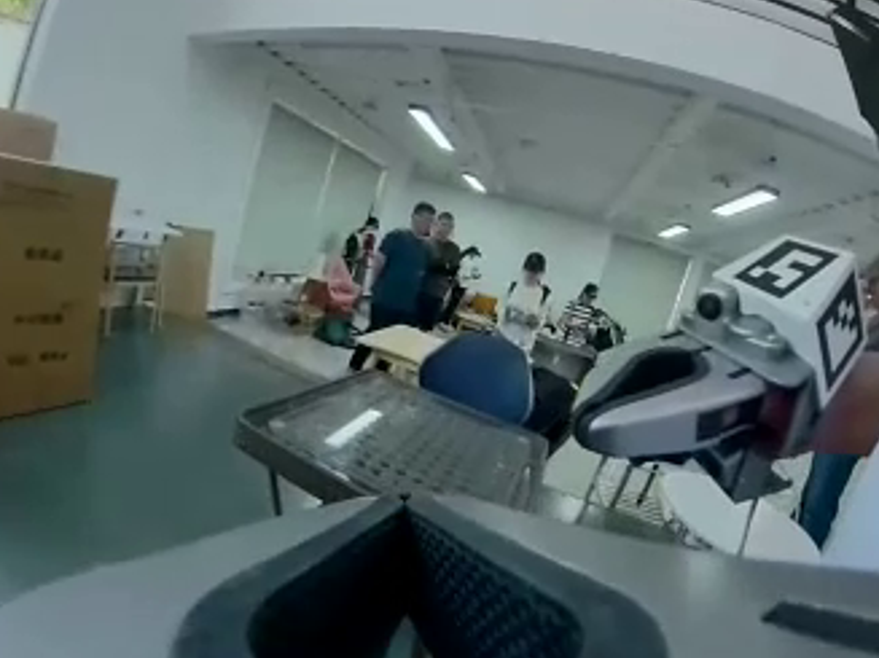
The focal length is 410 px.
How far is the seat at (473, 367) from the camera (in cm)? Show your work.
True size ≈ 42.3 cm
Opposite edges: (435, 352), (534, 393)
Size in pixels = √((534 − 435)² + (393 − 352)²) = 107 px
Depth = focal length × true size / size in pixels = 410 × 42.3 / 107 = 162.1 cm
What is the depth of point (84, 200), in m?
1.512
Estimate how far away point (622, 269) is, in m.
5.548
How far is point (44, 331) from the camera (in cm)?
147.9
